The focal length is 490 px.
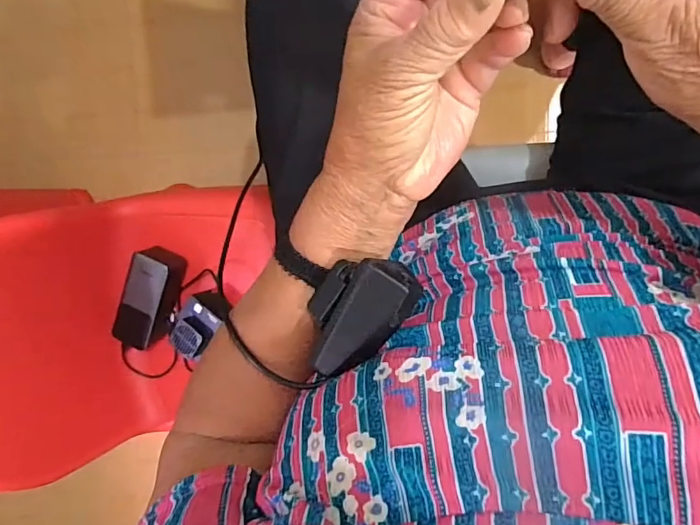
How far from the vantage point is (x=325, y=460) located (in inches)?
8.54

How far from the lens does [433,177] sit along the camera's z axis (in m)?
0.250

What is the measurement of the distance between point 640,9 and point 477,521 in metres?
0.194

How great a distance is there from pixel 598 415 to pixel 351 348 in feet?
0.386

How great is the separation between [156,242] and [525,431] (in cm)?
69.6

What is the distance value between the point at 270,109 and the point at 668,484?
406 millimetres

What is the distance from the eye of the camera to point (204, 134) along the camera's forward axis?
103.4 cm

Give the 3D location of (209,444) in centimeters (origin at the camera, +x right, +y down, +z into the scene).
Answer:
(-8.5, 11.1, 30.1)

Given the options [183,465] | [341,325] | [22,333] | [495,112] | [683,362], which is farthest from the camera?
[495,112]

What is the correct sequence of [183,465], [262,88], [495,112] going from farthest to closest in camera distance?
1. [495,112]
2. [262,88]
3. [183,465]

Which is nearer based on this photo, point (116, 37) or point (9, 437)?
point (9, 437)

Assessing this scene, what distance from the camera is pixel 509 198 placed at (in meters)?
0.360

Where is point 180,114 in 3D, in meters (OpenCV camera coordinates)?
(-0.349, -0.308, 1.016)

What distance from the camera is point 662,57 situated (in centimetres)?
17.6

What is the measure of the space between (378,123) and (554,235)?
0.146 m

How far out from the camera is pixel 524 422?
7.51 inches

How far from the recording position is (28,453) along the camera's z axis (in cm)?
66.3

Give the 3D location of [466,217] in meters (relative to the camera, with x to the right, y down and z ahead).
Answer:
(0.084, -0.032, 0.343)

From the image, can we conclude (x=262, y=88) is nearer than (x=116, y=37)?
Yes

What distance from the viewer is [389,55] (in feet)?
0.683

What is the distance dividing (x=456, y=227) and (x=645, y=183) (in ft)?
0.646

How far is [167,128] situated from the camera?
3.353 ft
